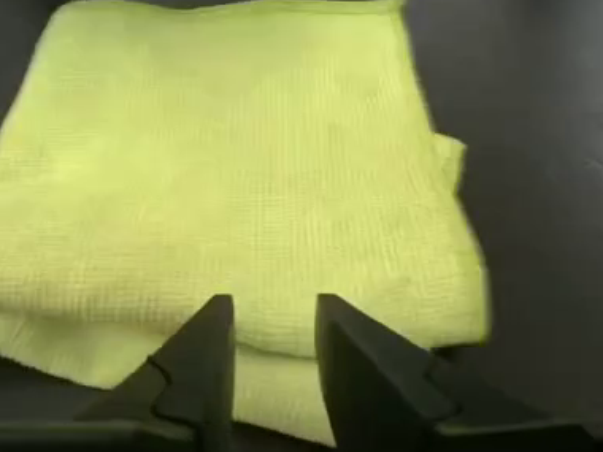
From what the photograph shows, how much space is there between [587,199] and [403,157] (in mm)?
66

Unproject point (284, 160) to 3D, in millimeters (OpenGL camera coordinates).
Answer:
(-7, 25, -200)

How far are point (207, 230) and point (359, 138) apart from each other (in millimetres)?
73

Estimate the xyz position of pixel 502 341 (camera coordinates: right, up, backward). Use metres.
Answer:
(0.060, -0.035, -0.166)

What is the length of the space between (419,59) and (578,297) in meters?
0.124

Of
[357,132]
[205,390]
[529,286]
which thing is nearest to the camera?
[205,390]

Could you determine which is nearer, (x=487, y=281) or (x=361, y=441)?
(x=361, y=441)

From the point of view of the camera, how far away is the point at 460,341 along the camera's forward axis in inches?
6.27

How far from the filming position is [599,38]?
10.08 inches

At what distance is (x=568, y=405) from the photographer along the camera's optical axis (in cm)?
15.6

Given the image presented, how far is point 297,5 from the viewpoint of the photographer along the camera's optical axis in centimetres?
24.2

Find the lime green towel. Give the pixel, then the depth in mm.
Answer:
(211, 180), 194 mm

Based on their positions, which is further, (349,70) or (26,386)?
(349,70)

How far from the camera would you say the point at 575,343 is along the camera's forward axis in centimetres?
16.7

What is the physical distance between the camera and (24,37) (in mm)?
245

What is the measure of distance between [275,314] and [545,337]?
0.083 meters

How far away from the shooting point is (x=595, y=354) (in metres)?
0.165

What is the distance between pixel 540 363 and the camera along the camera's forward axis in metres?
0.162
